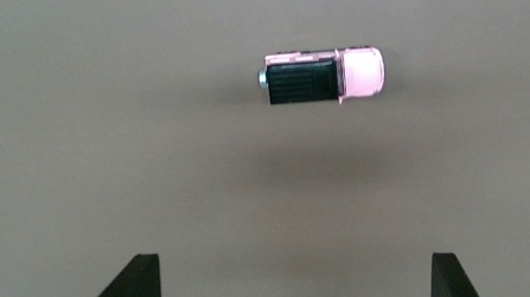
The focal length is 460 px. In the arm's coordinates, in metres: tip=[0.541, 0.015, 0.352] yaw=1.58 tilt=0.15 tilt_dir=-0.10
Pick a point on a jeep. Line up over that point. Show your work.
Jeep: pixel (324, 77)
Where the gripper would land: (320, 75)
Offset right in the picture ≈ 0.003 m
Offset up in the picture ≈ -0.002 m
Picture right, in the arm's axes = (cos(yaw), sin(yaw)) = (cos(1.58), sin(1.58)) = (-0.009, 1.000)
Picture up, in the arm's axes = (-sin(yaw), cos(yaw)) = (-1.000, -0.009)
Move = offset right · picture right + offset up · picture up = 0.003 · (-0.009, 1.000) + (-0.002) · (-1.000, -0.009) = (0.002, 0.003) m
New position = tip + move = (0.541, 0.015) + (0.002, 0.003) = (0.543, 0.018) m
Distance to move = √(0.002² + 0.003²) = 0.004 m
Lined up to begin with (within 0.02 m)? 0.004 < 0.02, so yes
